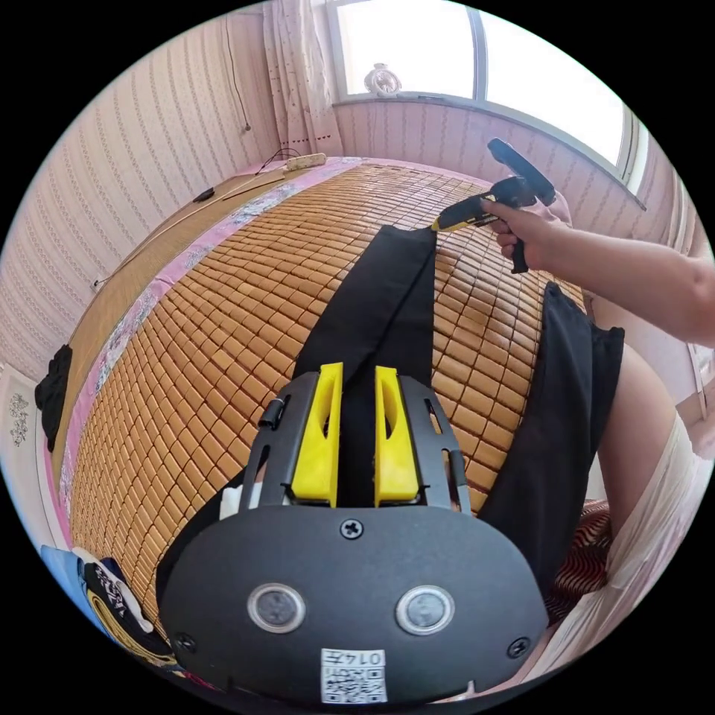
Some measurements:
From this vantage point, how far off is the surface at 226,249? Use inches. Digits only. 18.0
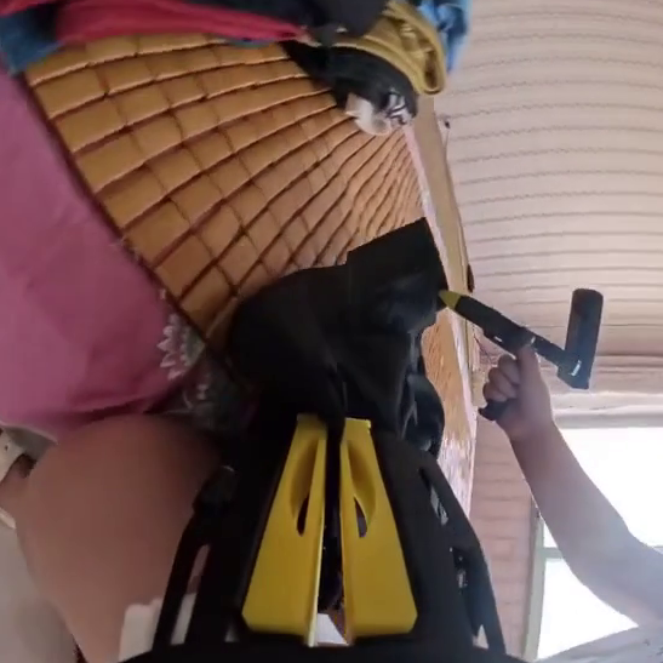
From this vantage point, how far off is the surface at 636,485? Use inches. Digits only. 70.3
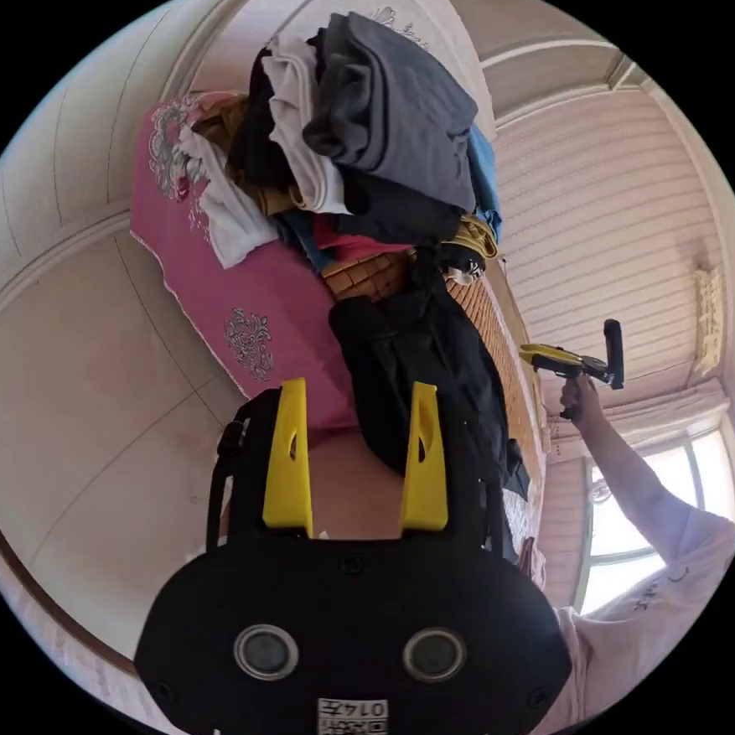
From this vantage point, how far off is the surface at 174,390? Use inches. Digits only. 22.1
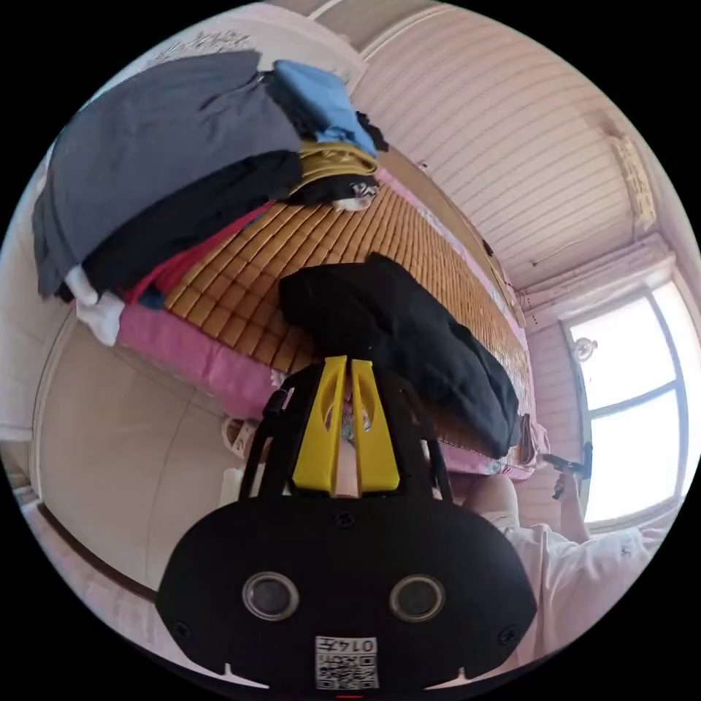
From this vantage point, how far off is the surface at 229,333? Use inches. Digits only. 9.8
